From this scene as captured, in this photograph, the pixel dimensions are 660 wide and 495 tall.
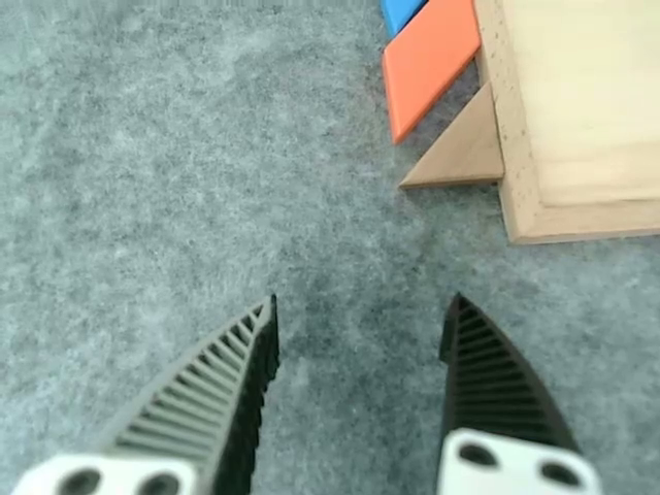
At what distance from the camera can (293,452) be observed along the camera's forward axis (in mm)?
128

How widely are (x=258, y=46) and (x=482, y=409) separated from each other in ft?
0.43

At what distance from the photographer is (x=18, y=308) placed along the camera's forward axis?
5.29 inches

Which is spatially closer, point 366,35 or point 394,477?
point 394,477

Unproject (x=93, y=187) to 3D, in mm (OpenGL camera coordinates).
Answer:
(-69, 17, -145)

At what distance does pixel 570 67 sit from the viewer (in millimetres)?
148

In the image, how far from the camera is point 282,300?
0.14m

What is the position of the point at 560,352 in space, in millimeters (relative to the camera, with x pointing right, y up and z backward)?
(69, -32, -135)

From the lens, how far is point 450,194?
14.7 cm

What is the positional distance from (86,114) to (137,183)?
0.098 feet

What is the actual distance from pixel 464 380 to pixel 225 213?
8.4 centimetres

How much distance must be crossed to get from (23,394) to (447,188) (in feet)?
0.45

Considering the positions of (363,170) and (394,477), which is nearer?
(394,477)

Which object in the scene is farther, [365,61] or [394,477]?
[365,61]

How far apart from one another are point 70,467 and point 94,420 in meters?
0.07

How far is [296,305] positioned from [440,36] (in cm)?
9.4

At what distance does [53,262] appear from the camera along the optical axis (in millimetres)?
138

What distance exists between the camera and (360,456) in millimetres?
128

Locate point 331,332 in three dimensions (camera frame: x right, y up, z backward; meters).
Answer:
(0.004, -0.026, -0.135)

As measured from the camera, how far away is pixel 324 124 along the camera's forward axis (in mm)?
153

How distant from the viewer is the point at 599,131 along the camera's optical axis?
0.477 ft
